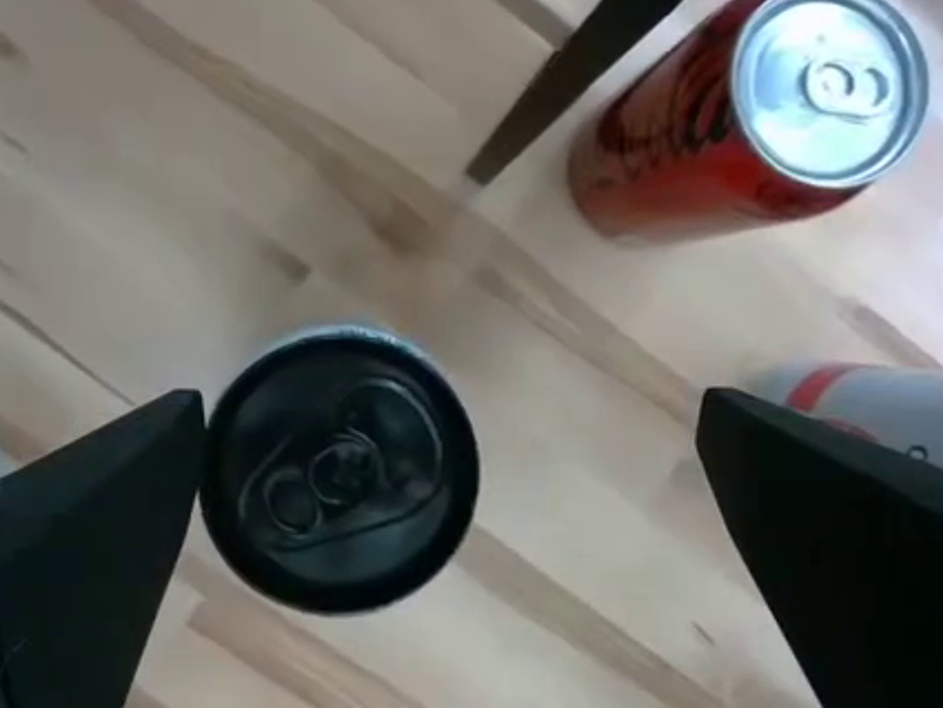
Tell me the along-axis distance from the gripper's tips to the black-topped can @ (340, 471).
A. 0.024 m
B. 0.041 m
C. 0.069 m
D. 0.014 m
A. 0.024 m
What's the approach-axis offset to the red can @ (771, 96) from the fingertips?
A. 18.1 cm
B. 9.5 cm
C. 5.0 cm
B. 9.5 cm
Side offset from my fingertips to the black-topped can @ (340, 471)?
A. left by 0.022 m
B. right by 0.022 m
A. left by 0.022 m
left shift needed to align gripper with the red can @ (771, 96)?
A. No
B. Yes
A. No
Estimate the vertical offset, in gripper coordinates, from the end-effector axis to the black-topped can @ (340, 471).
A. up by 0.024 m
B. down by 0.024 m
B. down by 0.024 m
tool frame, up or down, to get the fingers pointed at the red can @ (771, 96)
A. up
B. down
A. up
